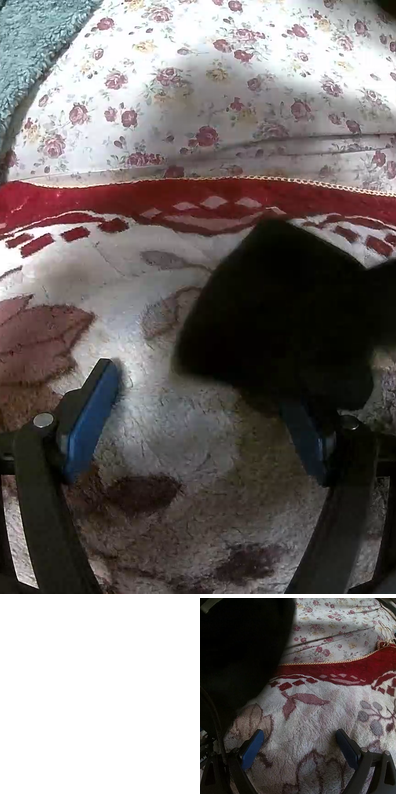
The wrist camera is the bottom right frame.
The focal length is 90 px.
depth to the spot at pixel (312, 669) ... 9.8 inches
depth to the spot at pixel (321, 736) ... 3.9 inches
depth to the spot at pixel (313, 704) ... 5.4 inches
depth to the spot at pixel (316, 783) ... 2.4 inches
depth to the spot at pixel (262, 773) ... 2.7 inches
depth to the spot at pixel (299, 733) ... 4.1 inches
